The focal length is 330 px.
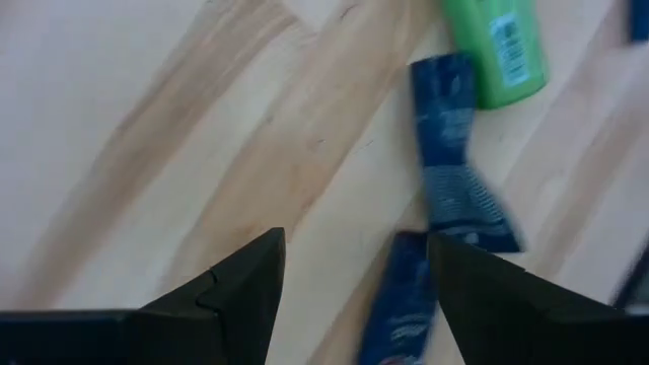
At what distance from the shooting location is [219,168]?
144mm

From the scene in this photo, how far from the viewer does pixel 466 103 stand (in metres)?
0.141

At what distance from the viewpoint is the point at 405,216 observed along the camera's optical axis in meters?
0.175

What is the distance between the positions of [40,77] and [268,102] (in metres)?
0.084

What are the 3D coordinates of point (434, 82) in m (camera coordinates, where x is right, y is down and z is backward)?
(0.047, -0.045, -0.142)

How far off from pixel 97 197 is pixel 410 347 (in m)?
0.161

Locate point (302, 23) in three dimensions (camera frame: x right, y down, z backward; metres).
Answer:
(-0.011, -0.072, -0.145)

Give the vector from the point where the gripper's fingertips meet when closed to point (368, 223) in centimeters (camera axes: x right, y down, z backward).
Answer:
(1.1, 0.0, -6.0)

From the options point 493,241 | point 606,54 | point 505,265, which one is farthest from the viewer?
point 606,54

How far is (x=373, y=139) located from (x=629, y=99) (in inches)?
7.22

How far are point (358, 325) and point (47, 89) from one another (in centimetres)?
17.4

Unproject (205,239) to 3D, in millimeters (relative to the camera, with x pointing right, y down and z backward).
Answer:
(-55, 24, -147)

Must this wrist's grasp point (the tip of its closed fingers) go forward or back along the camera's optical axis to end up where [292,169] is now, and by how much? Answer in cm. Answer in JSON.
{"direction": "forward", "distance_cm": 4.4}

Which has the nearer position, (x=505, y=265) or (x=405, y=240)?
(x=505, y=265)

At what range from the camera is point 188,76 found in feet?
0.443

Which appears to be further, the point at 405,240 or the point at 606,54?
the point at 606,54

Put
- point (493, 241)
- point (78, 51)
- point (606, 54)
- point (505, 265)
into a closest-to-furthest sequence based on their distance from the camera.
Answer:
1. point (505, 265)
2. point (78, 51)
3. point (493, 241)
4. point (606, 54)

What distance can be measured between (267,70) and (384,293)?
119mm

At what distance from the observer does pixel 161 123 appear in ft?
0.442

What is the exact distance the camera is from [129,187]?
13.5cm

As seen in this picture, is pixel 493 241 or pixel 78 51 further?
pixel 493 241

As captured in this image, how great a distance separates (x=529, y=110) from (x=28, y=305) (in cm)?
26.1

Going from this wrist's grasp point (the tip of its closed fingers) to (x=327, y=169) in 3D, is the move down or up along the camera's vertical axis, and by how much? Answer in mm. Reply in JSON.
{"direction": "up", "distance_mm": 27}

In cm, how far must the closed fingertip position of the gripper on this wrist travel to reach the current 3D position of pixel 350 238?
5.8

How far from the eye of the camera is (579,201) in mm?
212

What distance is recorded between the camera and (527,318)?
6.1 cm

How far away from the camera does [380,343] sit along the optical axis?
0.544ft
